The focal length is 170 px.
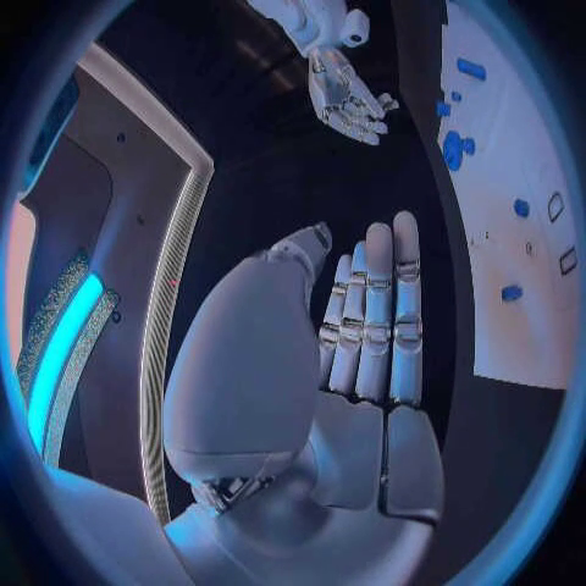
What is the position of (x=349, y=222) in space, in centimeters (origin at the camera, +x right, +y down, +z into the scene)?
(24.7, -25.7, 70.1)

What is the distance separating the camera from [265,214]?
95.7 cm

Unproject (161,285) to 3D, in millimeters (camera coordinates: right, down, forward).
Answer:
(-1132, -59, 1137)

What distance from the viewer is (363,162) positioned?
72.0 cm

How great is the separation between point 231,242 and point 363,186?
33.47 inches

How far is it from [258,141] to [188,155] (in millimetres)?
826

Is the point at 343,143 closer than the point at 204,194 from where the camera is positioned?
Yes

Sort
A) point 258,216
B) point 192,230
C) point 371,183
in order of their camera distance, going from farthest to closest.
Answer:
point 192,230
point 258,216
point 371,183

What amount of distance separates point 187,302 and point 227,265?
505 millimetres

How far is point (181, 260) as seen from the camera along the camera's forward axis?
4.159ft

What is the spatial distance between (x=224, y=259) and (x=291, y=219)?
1.688 ft

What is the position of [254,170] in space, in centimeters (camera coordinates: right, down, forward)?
(-31.3, -76.2, 112.3)

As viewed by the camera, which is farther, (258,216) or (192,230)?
(192,230)

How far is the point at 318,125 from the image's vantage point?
91.5 centimetres

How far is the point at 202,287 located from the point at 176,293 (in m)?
0.361

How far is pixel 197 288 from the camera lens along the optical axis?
1.137m

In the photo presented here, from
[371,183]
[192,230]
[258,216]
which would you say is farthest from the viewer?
[192,230]

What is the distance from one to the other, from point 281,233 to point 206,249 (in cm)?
70.1

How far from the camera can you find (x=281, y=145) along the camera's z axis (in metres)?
1.043

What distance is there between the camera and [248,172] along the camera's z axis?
1154 mm

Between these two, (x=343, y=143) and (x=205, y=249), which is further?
(x=205, y=249)

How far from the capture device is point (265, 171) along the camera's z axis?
105.7 centimetres

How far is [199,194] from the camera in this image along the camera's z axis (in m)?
1.419
